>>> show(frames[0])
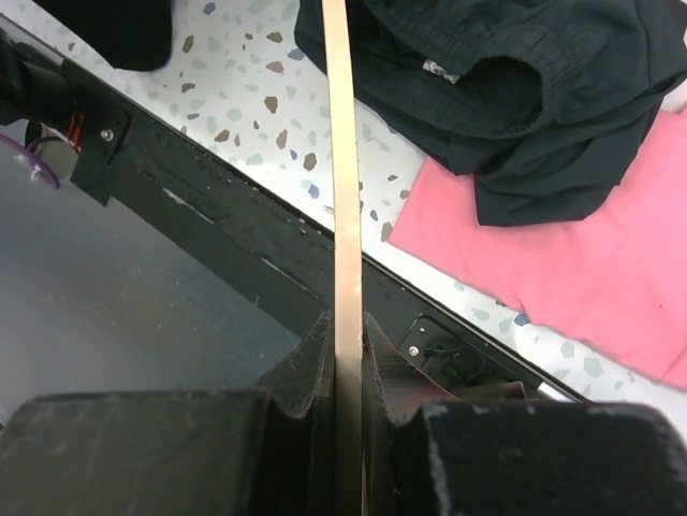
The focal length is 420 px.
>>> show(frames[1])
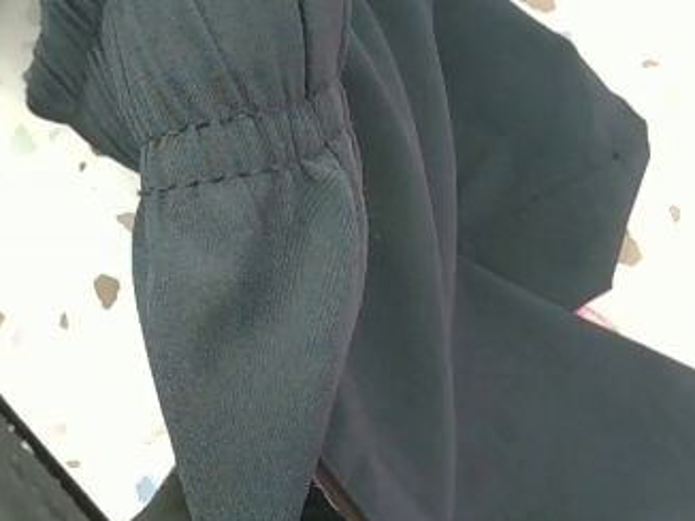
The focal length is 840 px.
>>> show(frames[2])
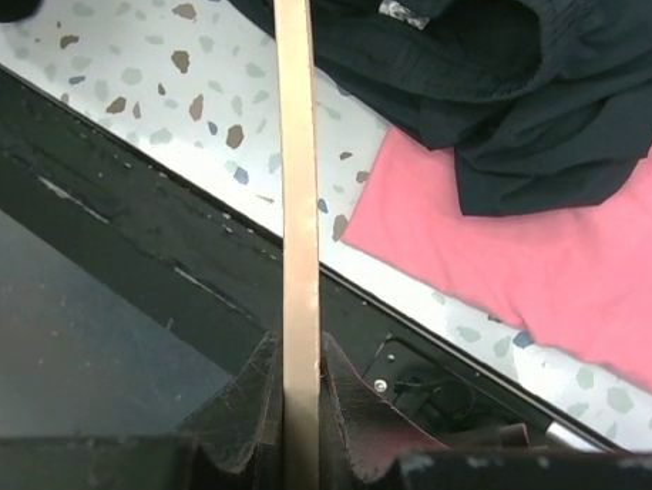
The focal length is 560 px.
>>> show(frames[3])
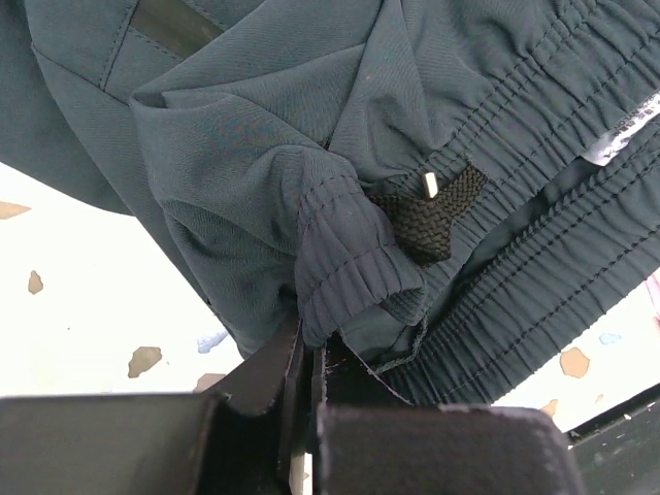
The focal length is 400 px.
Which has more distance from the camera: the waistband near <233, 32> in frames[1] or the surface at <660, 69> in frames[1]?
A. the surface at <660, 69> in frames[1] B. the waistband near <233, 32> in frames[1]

A. the surface at <660, 69> in frames[1]

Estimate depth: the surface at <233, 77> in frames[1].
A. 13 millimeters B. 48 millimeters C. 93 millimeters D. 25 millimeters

C. 93 millimeters

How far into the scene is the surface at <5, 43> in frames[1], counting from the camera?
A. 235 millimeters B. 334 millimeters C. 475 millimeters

C. 475 millimeters

